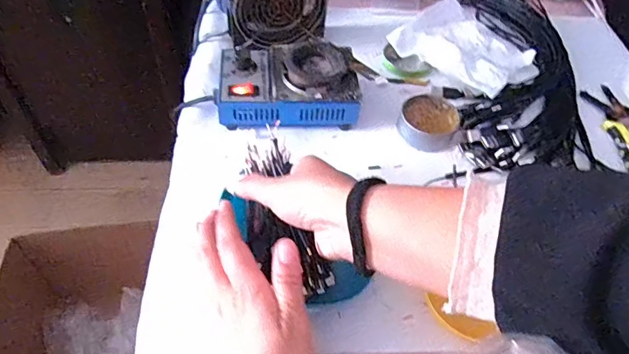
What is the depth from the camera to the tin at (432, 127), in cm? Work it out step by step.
Opposite edges: (396, 123), (459, 123)
Physical size across the view ≈ 7.2 cm
Size in pixels = 459 - 396 = 63 px
Focal length ≈ 470 px
Distance = focal length · physical size / size in pixels = 470 · 7.2 / 63 = 53.7 cm
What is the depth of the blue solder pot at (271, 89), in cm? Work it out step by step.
Opposite edges: (214, 99), (358, 100)
Physical size across the view ≈ 16.2 cm
Size in pixels = √((358 - 214)² + (100 - 99)²) = 144 px
Distance = focal length · physical size / size in pixels = 470 · 16.2 / 144 = 52.9 cm
